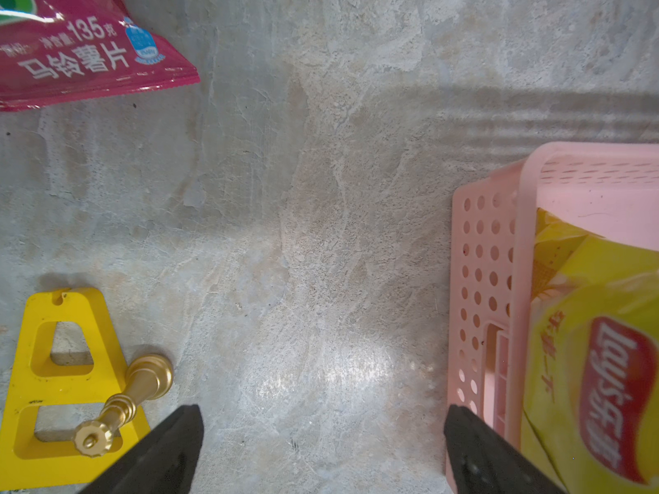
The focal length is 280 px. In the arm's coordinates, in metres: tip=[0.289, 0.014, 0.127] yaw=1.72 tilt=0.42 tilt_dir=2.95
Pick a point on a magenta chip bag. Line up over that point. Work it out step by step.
Magenta chip bag: pixel (48, 55)
Spot straight below the gripper: (301, 317)
Gap right in the picture: about -0.119 m
Gap up in the picture: about 0.136 m
Picture right, in the arm's axes = (cos(yaw), sin(yaw)) = (cos(1.72), sin(1.72)) = (-0.149, 0.989)
Picture up, in the arm's axes = (-sin(yaw), cos(yaw)) = (-0.989, -0.149)
Move = gap right * picture right + gap up * picture up = -0.119 * (-0.149, 0.989) + 0.136 * (-0.989, -0.149) = (-0.117, -0.138) m
Target = tip + move = (0.289, 0.014) + (-0.117, -0.138) = (0.172, -0.124) m
Distance to move = sqrt((-0.117)^2 + (-0.138)^2) = 0.181 m
Already lined up (within 0.02 m)? 0.181 >= 0.02, so no
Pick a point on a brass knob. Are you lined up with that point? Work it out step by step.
Brass knob: pixel (129, 397)
Spot straight below the gripper: (301, 317)
Gap right in the picture: about -0.104 m
Gap up in the picture: about -0.031 m
Picture right, in the arm's axes = (cos(yaw), sin(yaw)) = (cos(1.72), sin(1.72)) = (-0.149, 0.989)
Picture up, in the arm's axes = (-sin(yaw), cos(yaw)) = (-0.989, -0.149)
Move = gap right * picture right + gap up * picture up = -0.104 * (-0.149, 0.989) + (-0.031) * (-0.989, -0.149) = (0.046, -0.098) m
Target = tip + move = (0.289, 0.014) + (0.046, -0.098) = (0.335, -0.084) m
Distance to move = sqrt(0.046^2 + (-0.098)^2) = 0.108 m
Lined up (within 0.02 m)? 0.108 >= 0.02, so no
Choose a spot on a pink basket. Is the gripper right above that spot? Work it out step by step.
Pink basket: pixel (484, 256)
Spot straight below the gripper: (301, 317)
Gap right in the picture: about 0.114 m
Gap up in the picture: about 0.045 m
Picture right, in the arm's axes = (cos(yaw), sin(yaw)) = (cos(1.72), sin(1.72)) = (-0.149, 0.989)
Picture up, in the arm's axes = (-sin(yaw), cos(yaw)) = (-0.989, -0.149)
Move = gap right * picture right + gap up * picture up = 0.114 * (-0.149, 0.989) + 0.045 * (-0.989, -0.149) = (-0.061, 0.106) m
Target = tip + move = (0.289, 0.014) + (-0.061, 0.106) = (0.228, 0.120) m
Distance to move = sqrt((-0.061)^2 + 0.106^2) = 0.122 m
Lined up (within 0.02 m)? 0.122 >= 0.02, so no
